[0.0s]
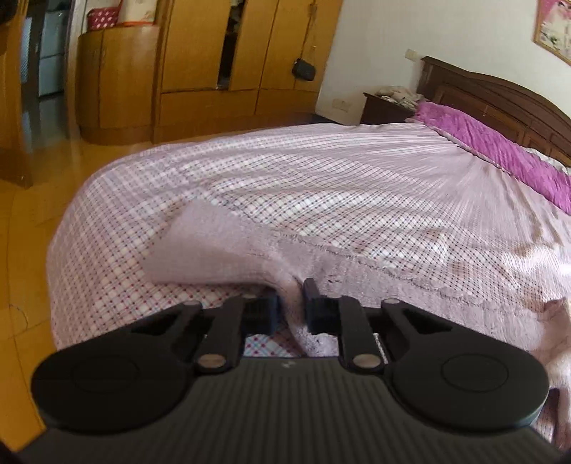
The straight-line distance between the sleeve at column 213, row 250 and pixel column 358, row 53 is 2.50 m.
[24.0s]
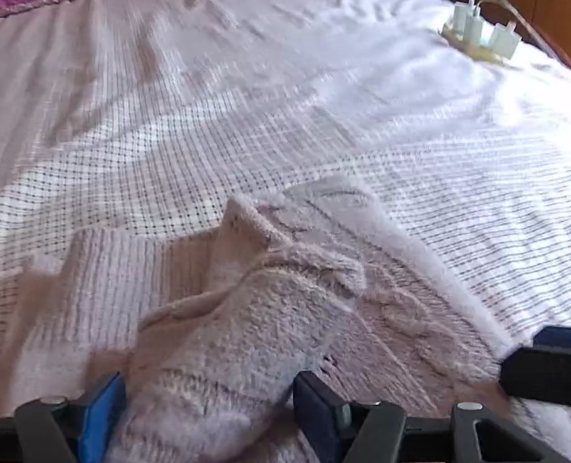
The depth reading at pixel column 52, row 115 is 0.46 m.
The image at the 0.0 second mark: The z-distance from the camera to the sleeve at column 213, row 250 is 0.16 m.
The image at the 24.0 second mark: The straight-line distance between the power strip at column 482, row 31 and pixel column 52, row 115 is 0.80 m.
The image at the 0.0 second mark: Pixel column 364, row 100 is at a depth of 2.15 m.
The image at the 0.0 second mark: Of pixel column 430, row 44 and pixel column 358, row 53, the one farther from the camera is pixel column 358, row 53.
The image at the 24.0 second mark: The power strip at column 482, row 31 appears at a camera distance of 0.82 m.
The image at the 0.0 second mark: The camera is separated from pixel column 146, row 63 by 1.21 m.
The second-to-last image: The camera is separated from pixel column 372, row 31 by 1.85 m.
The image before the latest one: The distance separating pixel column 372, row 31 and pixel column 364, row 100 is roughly 0.68 m.
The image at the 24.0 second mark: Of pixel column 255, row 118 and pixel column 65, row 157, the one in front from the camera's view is pixel column 65, row 157.
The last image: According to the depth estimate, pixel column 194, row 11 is 0.89 m from the camera.
